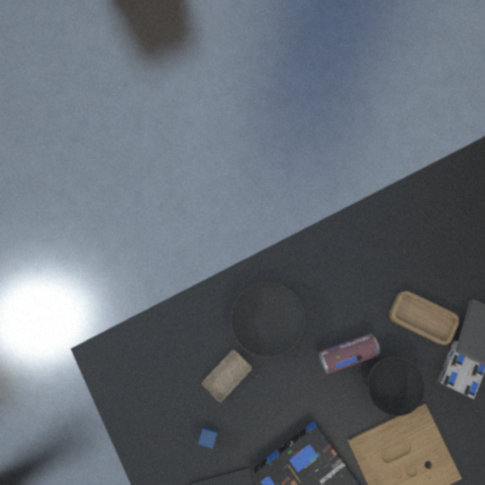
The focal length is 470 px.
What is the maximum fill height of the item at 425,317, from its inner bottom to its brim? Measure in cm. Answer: 1.5 cm
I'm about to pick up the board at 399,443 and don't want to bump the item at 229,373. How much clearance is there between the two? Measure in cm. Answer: 27.3 cm
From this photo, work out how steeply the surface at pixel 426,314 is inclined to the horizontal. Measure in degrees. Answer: 0°
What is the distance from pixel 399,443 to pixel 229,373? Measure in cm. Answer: 42.3 cm
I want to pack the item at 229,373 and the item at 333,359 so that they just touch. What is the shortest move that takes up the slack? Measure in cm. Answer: 15.9 cm
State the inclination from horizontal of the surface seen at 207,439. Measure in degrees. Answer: 0°
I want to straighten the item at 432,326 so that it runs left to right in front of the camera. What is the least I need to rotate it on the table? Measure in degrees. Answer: 26°
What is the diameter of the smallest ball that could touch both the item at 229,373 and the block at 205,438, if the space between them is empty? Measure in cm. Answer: 6.3 cm
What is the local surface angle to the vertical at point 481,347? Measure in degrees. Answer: 76°
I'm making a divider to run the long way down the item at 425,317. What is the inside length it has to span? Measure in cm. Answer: 13.5 cm
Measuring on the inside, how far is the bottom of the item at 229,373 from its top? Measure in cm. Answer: 1.3 cm
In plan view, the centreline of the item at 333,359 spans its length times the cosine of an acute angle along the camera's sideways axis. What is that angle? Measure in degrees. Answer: 19°
